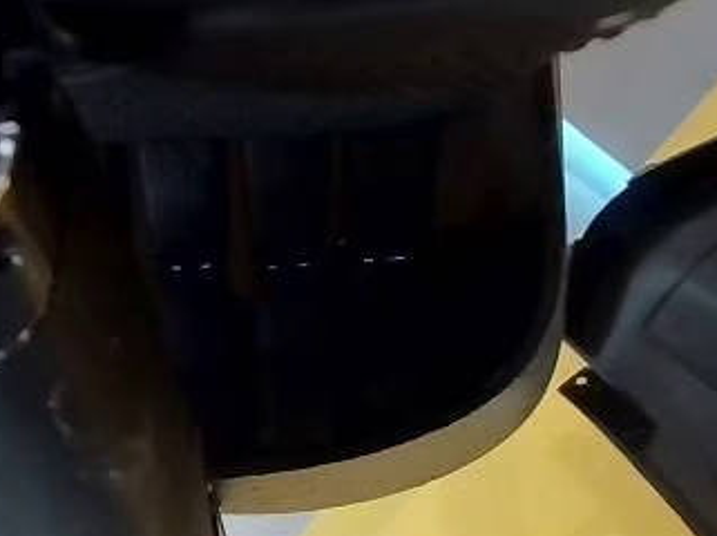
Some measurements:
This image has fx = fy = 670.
Question: Which is nearer to the camera, would you say: the spot at pixel column 412, row 445 or the spot at pixel column 144, row 512?
Answer: The spot at pixel column 144, row 512.

Question: Which is nearer to the camera, would you say: the spot at pixel column 534, row 383 or the spot at pixel column 36, row 5?
Answer: The spot at pixel column 36, row 5.

Question: Which is nearer to the camera, would you say: the spot at pixel column 88, row 490 or the spot at pixel column 483, row 418?
Answer: The spot at pixel column 88, row 490.

